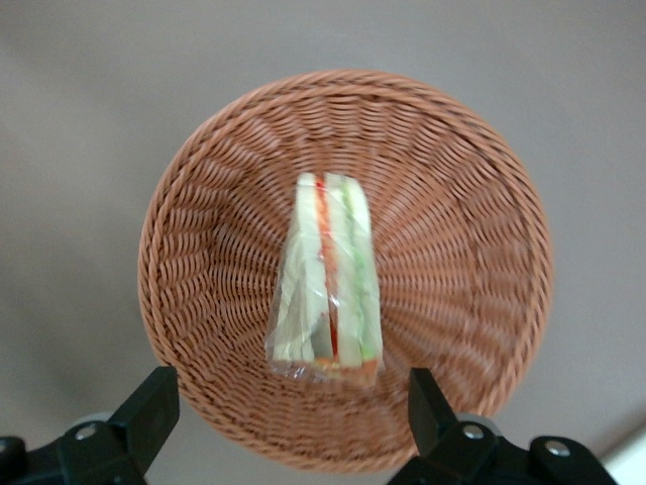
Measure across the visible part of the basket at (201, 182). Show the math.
Real size ≈ 28.5 cm
Edges: (167, 363), (524, 171)
Size in pixels = √((524 - 167)² + (363 - 171)²) = 405 px
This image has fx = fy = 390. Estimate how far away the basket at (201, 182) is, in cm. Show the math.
Depth = focal length · real size / size in pixels = 390 · 28.5 / 405 = 27.4 cm
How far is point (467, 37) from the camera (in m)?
0.299
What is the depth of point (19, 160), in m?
0.332
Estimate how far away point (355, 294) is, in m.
0.214
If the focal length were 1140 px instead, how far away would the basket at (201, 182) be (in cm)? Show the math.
Depth = focal length · real size / size in pixels = 1140 · 28.5 / 405 = 80.2 cm
